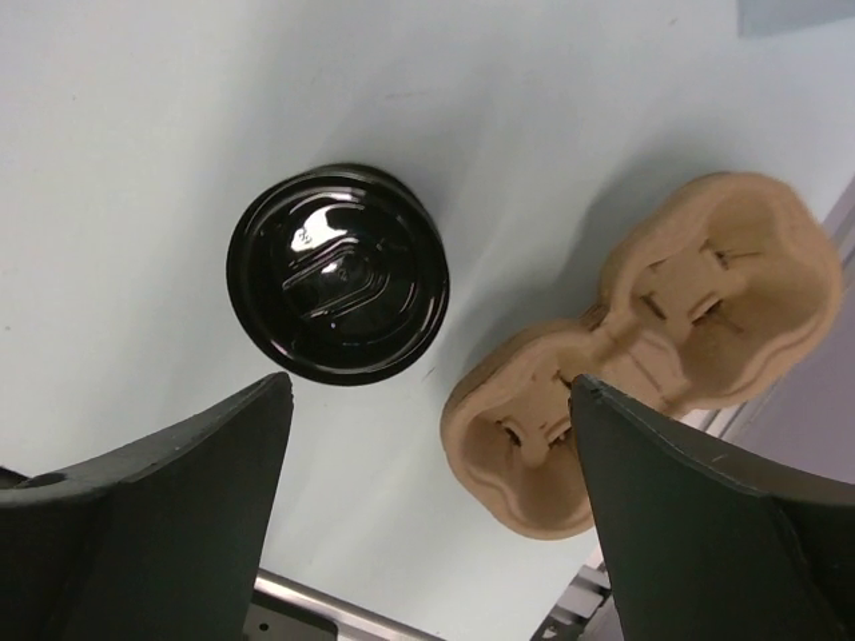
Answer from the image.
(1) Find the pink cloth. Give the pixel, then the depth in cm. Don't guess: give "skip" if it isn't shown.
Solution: skip
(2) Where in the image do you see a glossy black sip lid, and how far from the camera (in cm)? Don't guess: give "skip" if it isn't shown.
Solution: column 338, row 274, 22.3 cm
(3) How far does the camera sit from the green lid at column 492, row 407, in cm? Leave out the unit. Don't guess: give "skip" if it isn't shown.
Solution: skip
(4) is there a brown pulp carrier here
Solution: yes
